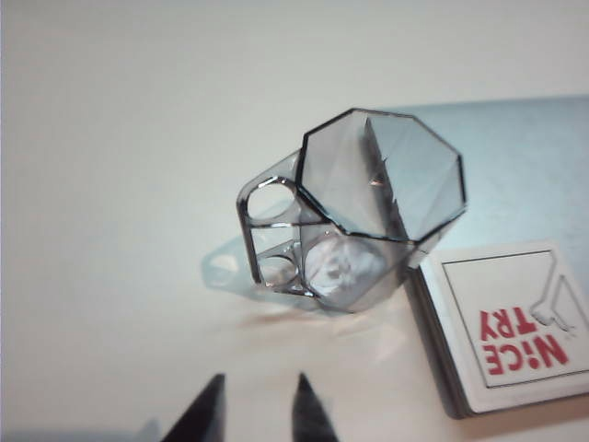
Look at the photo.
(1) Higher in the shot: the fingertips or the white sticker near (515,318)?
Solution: The white sticker near (515,318)
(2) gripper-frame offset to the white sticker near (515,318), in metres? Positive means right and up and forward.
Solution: 0.134, -0.091, 0.126
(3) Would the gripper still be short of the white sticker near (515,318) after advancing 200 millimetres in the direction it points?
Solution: No
